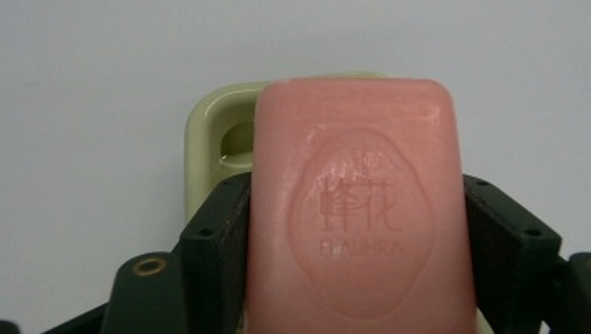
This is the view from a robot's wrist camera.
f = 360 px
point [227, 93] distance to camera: 5.3 inches.
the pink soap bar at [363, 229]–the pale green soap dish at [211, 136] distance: 2.9 inches.
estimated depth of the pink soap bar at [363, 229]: 3.0 inches.
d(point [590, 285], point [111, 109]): 7.2 inches.
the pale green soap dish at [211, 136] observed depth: 5.1 inches.
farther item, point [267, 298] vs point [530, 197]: Point [530, 197].
